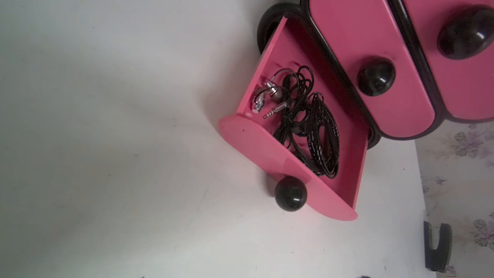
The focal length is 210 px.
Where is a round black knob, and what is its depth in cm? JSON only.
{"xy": [468, 32], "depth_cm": 13.5}
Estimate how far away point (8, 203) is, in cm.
10.5
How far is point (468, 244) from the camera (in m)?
0.53
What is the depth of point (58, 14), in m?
0.13
